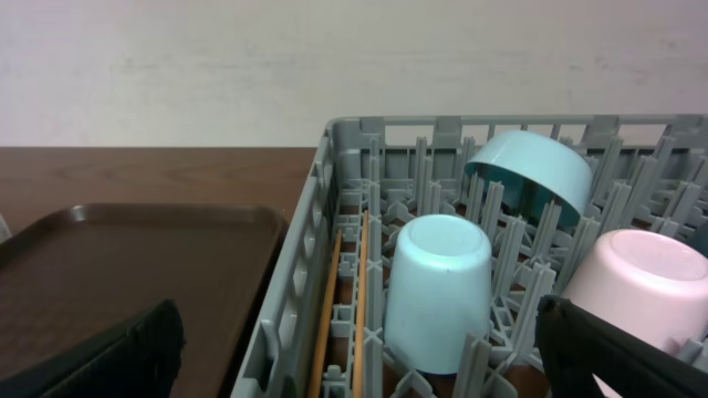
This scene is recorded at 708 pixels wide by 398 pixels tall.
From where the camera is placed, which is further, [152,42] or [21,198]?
[152,42]

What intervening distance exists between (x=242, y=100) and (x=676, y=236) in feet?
1.960

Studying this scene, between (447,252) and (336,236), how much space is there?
18.4cm

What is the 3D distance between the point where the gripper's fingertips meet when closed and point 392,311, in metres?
0.148

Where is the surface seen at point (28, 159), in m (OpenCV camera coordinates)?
(-0.566, -0.066, 0.624)

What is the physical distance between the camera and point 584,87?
540 mm

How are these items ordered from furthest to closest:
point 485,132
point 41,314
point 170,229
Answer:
point 485,132 → point 170,229 → point 41,314

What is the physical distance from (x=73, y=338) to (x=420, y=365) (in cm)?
28.0

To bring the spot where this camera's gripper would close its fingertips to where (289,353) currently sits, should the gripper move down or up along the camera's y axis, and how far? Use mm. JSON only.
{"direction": "down", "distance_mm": 55}

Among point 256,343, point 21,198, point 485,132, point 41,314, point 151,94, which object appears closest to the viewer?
point 256,343

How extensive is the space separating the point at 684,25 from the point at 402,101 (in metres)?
0.393

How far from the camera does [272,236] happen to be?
408 millimetres

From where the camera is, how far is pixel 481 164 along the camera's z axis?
358mm

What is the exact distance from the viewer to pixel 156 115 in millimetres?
627

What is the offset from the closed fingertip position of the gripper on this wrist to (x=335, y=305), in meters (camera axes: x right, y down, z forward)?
(-0.012, 0.055, 0.202)

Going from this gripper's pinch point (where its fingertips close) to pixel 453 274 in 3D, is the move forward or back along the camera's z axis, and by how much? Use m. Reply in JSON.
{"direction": "forward", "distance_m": 0.107}

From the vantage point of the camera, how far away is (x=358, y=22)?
525 mm

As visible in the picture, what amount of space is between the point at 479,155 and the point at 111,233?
42.1cm

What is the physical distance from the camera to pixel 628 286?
0.191m

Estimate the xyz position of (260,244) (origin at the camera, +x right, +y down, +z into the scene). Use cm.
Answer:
(-9.9, 5.2, 39.5)

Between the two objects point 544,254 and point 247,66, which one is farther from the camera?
point 247,66

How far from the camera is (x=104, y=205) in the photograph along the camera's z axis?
454 millimetres

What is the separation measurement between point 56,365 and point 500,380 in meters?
0.238

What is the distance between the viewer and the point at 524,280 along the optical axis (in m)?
0.316

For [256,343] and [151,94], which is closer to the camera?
[256,343]

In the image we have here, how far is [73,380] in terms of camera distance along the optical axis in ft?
0.200

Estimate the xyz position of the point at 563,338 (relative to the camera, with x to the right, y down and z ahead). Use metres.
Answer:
(0.050, 0.033, 0.083)
